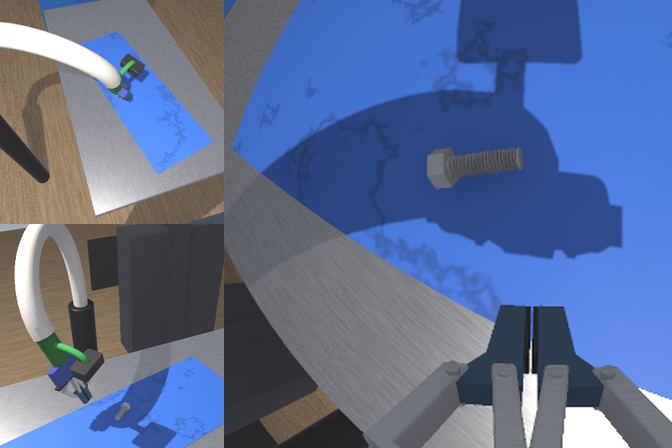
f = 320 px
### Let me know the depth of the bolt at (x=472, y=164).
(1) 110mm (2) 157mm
(2) 157mm

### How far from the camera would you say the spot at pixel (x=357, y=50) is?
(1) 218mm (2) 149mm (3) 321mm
(1) 218mm

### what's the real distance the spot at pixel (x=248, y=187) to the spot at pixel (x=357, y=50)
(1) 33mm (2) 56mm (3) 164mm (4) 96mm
(3) 164mm

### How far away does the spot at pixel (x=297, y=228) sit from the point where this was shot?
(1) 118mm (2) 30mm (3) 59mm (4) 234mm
(4) 234mm

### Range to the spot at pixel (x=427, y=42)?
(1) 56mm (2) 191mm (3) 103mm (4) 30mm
(2) 191mm

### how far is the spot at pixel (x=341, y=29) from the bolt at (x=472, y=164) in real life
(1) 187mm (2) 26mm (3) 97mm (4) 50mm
(1) 187mm

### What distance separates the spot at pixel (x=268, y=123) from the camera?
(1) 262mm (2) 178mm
(1) 262mm

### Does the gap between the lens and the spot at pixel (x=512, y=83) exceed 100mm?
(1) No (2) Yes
(2) Yes

